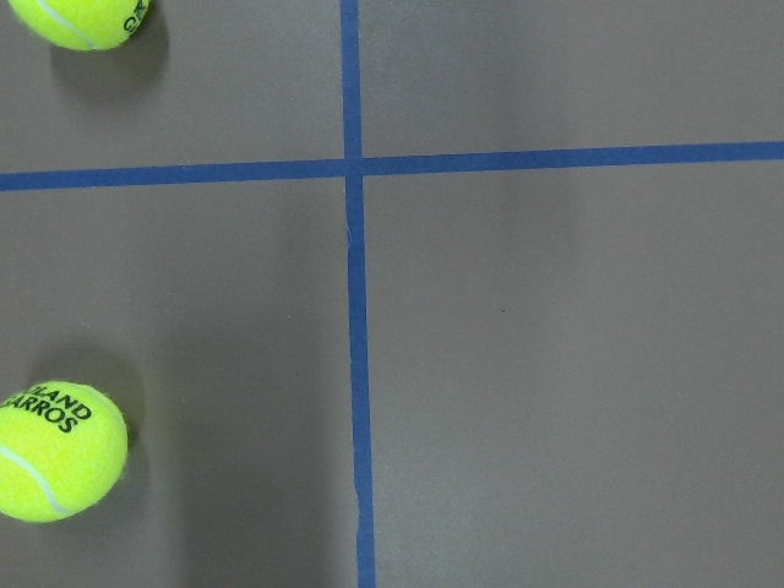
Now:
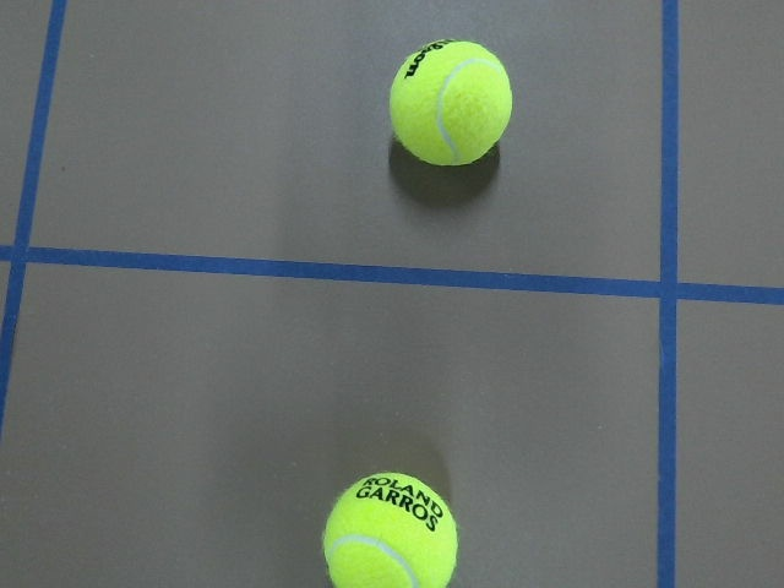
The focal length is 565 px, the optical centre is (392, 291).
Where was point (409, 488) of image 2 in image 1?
[55, 393]
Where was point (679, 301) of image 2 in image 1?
[365, 179]
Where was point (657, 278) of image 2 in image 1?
[341, 156]
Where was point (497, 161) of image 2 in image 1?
[165, 42]
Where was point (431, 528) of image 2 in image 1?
[66, 430]
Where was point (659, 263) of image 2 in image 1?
[343, 139]
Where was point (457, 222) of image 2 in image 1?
[127, 114]
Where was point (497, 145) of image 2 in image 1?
[163, 24]
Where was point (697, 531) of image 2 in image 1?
[393, 410]
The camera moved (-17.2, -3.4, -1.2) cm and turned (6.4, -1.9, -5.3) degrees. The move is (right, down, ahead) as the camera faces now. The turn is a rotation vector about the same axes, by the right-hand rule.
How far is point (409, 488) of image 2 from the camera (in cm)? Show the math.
Match in image 1: (55, 393)
Lens distortion: small
With the camera's turn undone = (55, 393) rotated by (-6.4, 1.9, 5.3) degrees = (62, 426)
Disparity in x = 62 - 409 = -347 px
Pixels from centre = 62 - 392 = -330 px
Depth = (focal length * move right - pixels from centre * move ahead) / disparity = (565 * (-17.2) - (-330) * (-1.2)) / (-347) = (-9718 - 396) / (-347) = -10114 / (-347) = 29.1 cm
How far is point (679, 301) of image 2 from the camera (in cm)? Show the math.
Match in image 1: (365, 179)
Lens distortion: small
With the camera's turn undone = (365, 179) rotated by (-6.4, 1.9, 5.3) degrees = (391, 242)
Disparity in x = 391 - 679 = -288 px
Pixels from centre = 391 - 392 = -1 px
Depth = (focal length * move right - pixels from centre * move ahead) / disparity = (565 * (-17.2) - (-1) * (-1.2)) / (-288) = (-9718 - 1.2) / (-288) = -9719.2 / (-288) = 33.7 cm
